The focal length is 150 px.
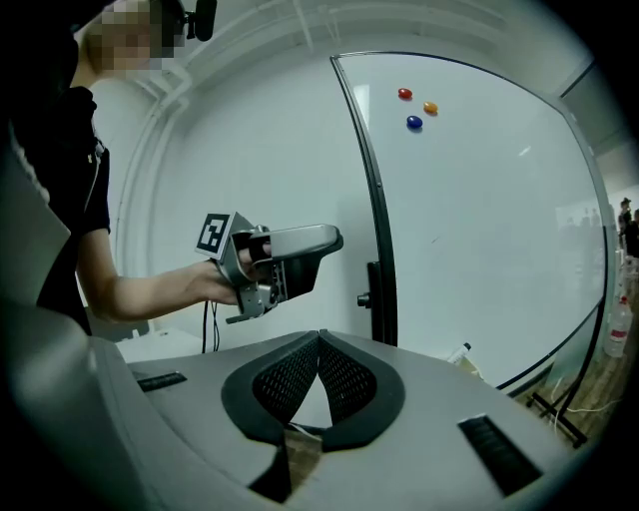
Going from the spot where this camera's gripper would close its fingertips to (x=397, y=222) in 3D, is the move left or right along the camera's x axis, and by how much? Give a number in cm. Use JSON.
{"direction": "right", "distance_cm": 12.1}

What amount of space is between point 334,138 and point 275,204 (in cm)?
46.5

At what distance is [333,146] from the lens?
666 millimetres

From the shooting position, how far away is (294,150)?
0.707 metres

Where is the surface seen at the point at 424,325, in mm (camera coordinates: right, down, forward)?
(162, 111, 194)

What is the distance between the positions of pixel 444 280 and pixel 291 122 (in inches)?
41.78

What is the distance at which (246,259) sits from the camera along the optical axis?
6.71 inches

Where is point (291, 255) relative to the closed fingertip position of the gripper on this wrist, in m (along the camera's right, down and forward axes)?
(-0.026, -0.051, 0.060)

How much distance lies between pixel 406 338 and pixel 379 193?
22.8 centimetres

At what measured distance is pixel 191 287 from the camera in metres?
0.167

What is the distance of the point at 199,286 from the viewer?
17.1cm

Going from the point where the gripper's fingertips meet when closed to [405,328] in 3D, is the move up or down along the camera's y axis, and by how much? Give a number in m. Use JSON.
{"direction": "down", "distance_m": 0.061}

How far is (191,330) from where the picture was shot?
76.3cm

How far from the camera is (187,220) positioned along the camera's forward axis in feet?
2.752

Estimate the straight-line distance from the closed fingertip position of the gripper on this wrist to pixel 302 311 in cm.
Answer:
56.8

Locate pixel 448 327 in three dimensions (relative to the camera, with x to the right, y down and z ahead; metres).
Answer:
(0.207, 0.119, 0.185)

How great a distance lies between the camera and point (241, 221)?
0.180m

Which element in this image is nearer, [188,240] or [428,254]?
[428,254]

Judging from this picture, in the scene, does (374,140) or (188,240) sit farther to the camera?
(188,240)

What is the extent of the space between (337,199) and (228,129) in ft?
3.512

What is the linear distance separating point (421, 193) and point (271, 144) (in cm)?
88.9

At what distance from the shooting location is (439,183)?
0.191 m

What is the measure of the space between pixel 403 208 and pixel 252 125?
1166 millimetres

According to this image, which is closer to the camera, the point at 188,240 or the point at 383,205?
the point at 383,205

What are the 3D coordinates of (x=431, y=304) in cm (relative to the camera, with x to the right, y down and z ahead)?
(16.9, 7.7, 19.3)
